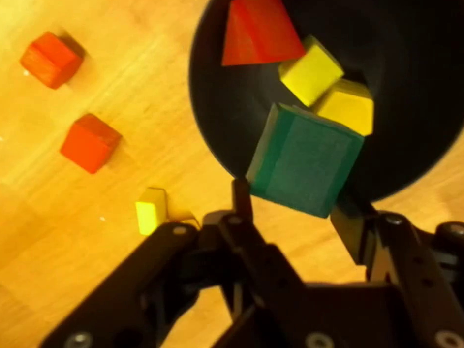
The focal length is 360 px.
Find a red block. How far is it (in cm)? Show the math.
Location: (260, 36)
Edges: (225, 32), (294, 28)
Apparent size = sqrt((294 - 225)^2 + (32 - 28)^2) = 69 px
Physical size ≈ 4.6 cm
Distance = focal length * physical size / apparent size = 360 * 4.6 / 69 = 24.0 cm
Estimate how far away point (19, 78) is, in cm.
33.0
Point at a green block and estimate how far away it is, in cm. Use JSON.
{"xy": [307, 161], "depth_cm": 15.0}
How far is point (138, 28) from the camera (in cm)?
28.8
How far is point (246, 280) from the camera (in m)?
0.094
